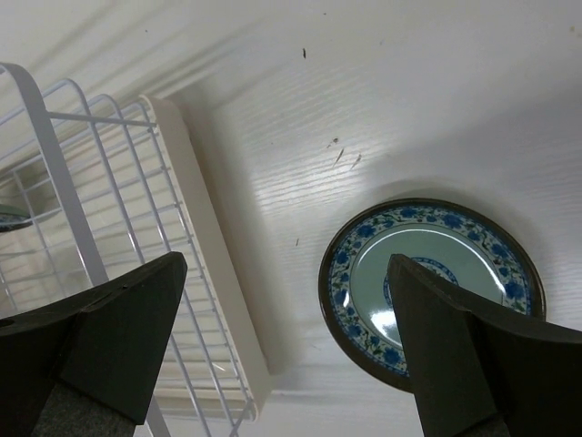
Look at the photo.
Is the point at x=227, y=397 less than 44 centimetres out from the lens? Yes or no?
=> yes
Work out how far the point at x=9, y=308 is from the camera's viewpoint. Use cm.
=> 47.3 centimetres
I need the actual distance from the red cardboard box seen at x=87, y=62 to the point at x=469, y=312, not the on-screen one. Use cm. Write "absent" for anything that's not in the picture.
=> absent
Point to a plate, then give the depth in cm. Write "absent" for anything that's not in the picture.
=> x=455, y=251, 24.3 centimetres
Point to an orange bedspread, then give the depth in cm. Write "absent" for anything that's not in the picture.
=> absent
